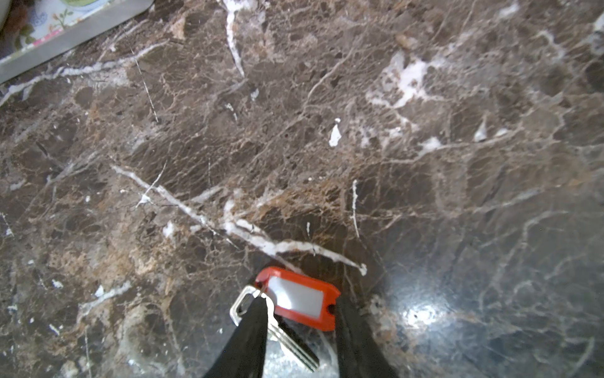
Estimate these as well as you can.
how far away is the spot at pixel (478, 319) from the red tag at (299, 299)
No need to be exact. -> 83 mm
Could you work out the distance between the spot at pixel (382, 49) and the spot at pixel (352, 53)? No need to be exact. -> 16 mm
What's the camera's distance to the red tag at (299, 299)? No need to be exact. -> 109 mm
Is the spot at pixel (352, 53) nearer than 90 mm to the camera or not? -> no
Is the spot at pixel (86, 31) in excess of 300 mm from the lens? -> no
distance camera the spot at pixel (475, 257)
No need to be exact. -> 98 mm
